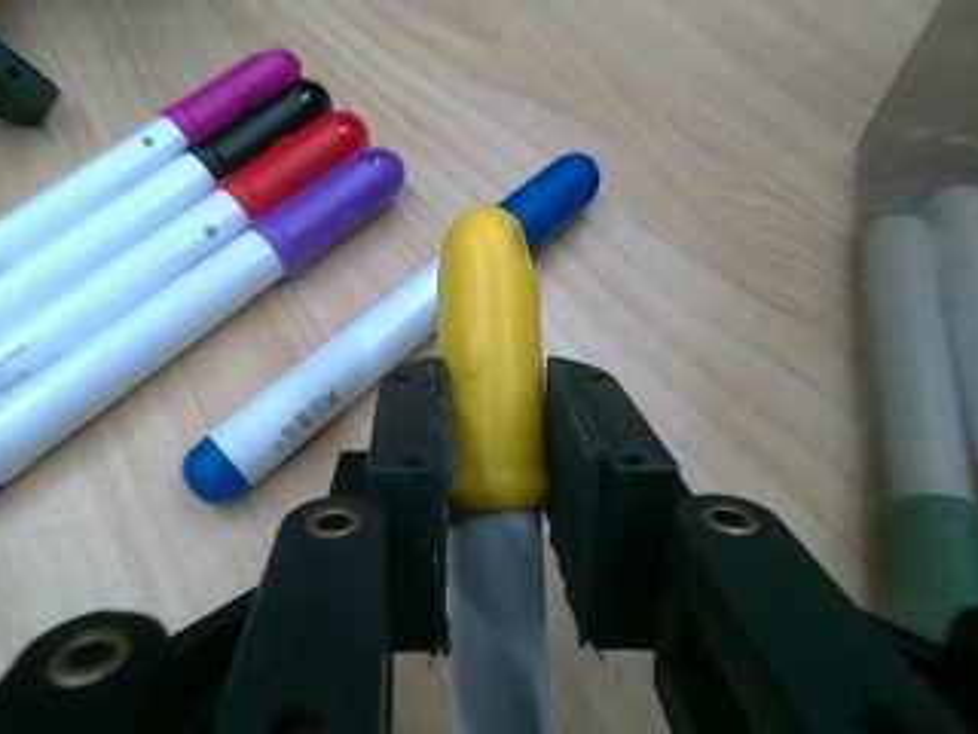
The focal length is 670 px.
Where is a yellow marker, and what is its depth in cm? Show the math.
Pixel: (487, 325)
Edge pixels: (448, 362), (540, 356)
Size in the image = sqrt((540 - 448)**2 + (362 - 356)**2) = 92 px
Real size ~ 1.4 cm
Distance from the camera = focal length * real size / size in the image = 670 * 1.4 / 92 = 10.2 cm
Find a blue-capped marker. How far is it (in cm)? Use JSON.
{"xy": [249, 444], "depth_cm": 14.2}
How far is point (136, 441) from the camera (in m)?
0.154
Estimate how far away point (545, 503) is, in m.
0.093
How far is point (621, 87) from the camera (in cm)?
22.4
